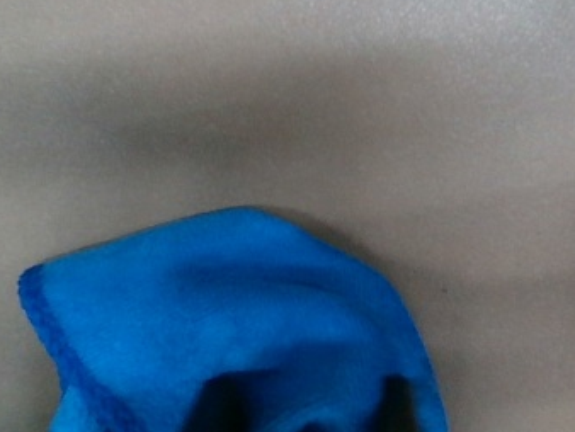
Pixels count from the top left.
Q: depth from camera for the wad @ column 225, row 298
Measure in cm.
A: Estimated at 15.2 cm.
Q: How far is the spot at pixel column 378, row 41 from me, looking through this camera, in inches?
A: 6.2 in from the camera.
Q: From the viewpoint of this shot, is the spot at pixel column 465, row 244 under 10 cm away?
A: nope
